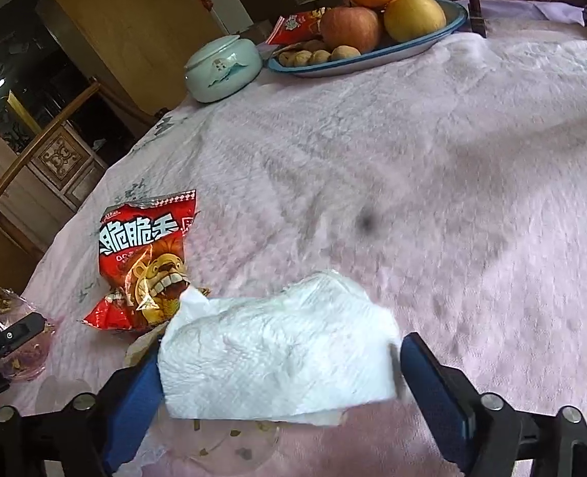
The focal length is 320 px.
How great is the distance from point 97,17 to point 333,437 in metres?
2.271

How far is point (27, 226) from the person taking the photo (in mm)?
1206

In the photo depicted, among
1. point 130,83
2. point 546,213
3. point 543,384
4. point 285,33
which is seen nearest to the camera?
point 543,384

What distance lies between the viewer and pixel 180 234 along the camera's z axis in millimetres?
206

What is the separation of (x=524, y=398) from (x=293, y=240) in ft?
0.495

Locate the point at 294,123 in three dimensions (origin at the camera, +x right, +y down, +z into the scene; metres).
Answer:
(0.001, -0.113, 0.295)

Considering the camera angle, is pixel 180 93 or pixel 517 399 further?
pixel 180 93

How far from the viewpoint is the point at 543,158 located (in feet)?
0.469

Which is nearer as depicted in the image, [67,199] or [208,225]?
[208,225]

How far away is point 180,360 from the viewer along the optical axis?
0.355ft

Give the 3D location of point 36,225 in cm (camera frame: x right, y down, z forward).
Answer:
(-135.2, -8.8, 124.9)

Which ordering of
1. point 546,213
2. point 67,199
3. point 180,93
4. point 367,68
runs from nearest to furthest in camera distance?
point 546,213
point 367,68
point 67,199
point 180,93

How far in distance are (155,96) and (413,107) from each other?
2060 mm

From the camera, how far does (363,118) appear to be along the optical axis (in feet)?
0.808

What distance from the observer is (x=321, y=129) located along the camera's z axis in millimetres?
264

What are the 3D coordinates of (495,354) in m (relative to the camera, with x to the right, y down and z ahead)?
(0.081, 0.045, 0.101)

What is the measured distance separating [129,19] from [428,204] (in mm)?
2278

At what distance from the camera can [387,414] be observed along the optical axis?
0.107 m

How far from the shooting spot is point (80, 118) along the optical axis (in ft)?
9.098

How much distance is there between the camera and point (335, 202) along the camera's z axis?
0.196 meters

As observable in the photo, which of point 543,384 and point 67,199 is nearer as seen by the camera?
point 543,384

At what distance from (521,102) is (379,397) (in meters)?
0.234

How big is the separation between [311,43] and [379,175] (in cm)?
31.7
